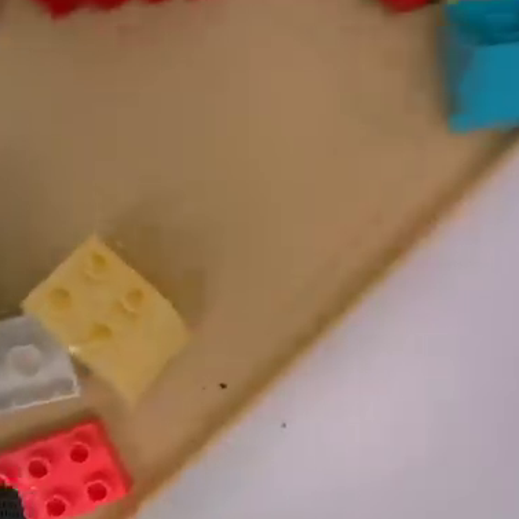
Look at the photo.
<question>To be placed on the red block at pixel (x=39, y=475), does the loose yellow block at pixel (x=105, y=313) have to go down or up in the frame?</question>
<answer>down</answer>
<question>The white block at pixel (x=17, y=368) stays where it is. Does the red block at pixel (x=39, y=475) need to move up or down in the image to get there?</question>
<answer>up</answer>
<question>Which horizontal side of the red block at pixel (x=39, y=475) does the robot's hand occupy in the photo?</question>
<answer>right</answer>
